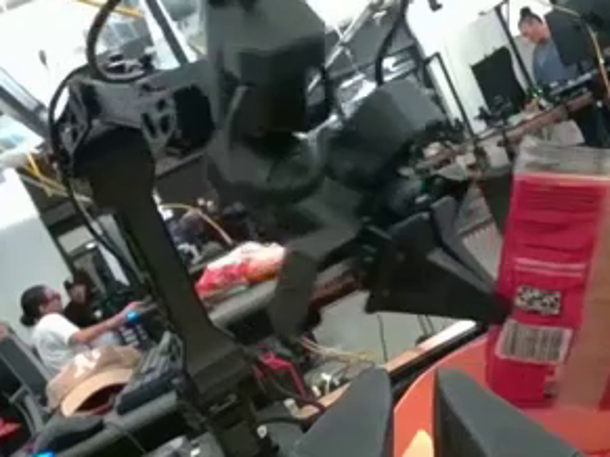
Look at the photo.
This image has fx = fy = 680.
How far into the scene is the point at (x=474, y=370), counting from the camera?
45 cm
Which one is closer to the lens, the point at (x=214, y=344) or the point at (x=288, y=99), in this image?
the point at (x=288, y=99)
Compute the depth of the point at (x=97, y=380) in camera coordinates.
130 cm
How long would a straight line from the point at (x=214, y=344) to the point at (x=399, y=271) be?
38 cm
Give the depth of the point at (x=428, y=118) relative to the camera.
37 cm
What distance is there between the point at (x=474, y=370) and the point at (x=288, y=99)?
22 cm
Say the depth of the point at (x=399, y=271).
37 cm
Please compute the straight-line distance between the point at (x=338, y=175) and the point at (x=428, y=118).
6 cm
